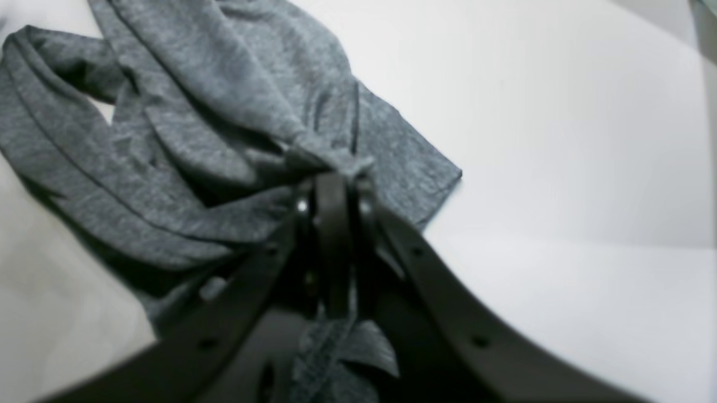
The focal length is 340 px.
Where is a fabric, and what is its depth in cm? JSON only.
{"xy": [203, 53], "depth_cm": 20.8}
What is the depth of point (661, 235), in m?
0.258
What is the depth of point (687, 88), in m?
0.327
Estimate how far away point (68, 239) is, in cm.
18.9
